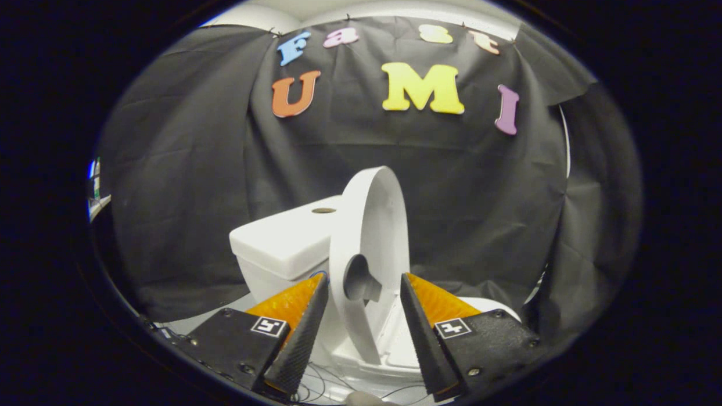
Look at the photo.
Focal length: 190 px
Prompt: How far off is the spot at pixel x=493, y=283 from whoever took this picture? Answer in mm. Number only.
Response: 863

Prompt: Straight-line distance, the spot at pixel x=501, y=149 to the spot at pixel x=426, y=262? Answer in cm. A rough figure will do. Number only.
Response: 86

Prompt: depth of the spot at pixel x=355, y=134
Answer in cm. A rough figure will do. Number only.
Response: 90

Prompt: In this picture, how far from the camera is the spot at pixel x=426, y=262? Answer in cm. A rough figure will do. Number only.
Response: 102

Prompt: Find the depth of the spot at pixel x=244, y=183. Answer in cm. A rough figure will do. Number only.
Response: 99

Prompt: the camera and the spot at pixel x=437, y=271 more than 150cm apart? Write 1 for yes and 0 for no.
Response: 0

